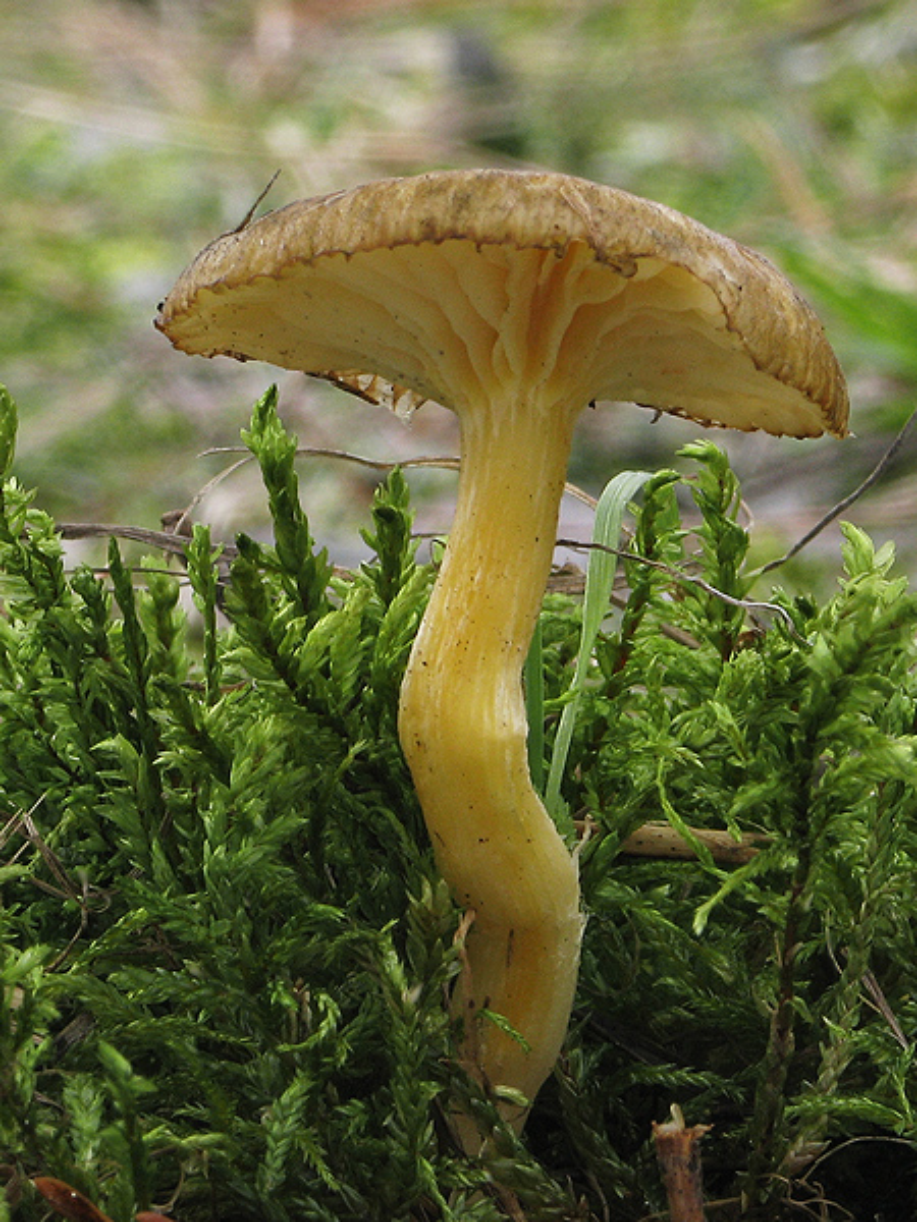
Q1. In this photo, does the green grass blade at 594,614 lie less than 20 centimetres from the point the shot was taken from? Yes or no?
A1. yes

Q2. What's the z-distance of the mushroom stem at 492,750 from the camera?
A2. 12.4 centimetres.

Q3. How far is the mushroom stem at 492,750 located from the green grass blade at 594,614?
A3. Around 1.5 centimetres.

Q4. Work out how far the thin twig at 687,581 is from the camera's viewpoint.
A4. Maybe 14.0 centimetres.

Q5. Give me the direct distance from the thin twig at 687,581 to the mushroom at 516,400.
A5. Roughly 2.2 centimetres in a straight line.

